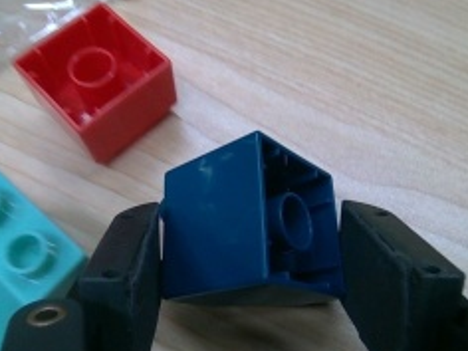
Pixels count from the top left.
Depth comparison between the red block located at (96,72) and the blue brick located at (246,205): which is farther?
=> the red block
What does the red block located at (96,72) measure across?
=> approx. 3.6 centimetres
Quick one: depth of the teal toy brick located at (8,258)?
=> approx. 8.9 centimetres
